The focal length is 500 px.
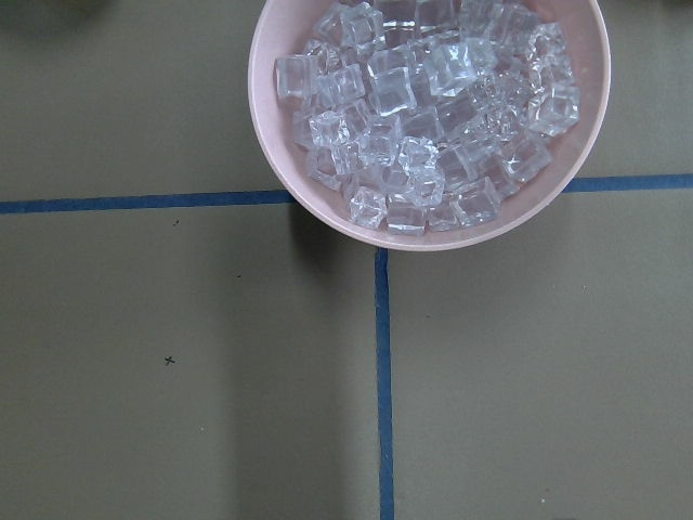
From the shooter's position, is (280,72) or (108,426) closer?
(280,72)

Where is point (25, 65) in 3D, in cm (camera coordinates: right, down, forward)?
(-26.6, -15.9, 41.1)

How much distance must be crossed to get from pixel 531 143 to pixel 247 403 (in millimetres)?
275

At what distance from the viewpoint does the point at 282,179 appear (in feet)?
0.96

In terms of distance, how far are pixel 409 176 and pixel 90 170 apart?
262mm

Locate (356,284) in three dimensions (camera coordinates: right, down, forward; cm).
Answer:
(0.7, 2.0, 38.0)

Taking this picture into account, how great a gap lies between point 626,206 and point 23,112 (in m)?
0.48

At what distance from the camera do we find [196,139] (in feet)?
1.30

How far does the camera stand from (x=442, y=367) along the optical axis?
0.37 meters

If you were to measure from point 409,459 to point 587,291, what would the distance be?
180mm

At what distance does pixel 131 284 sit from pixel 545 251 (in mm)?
319

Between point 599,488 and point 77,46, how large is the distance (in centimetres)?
52.8

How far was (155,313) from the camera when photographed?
1.294ft

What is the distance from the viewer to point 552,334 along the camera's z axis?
36.6cm

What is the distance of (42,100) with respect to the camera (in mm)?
409

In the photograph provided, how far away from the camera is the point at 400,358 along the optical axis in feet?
1.23

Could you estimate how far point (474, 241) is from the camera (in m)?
0.28

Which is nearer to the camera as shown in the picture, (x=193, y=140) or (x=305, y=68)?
(x=305, y=68)

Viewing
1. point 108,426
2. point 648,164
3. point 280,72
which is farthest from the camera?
point 108,426

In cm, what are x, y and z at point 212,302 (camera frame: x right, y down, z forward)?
(-10.5, 3.5, 39.0)

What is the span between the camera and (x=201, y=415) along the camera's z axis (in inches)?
15.30

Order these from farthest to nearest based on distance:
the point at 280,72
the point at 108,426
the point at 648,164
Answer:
the point at 108,426 > the point at 648,164 > the point at 280,72

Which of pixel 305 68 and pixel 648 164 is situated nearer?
pixel 305 68
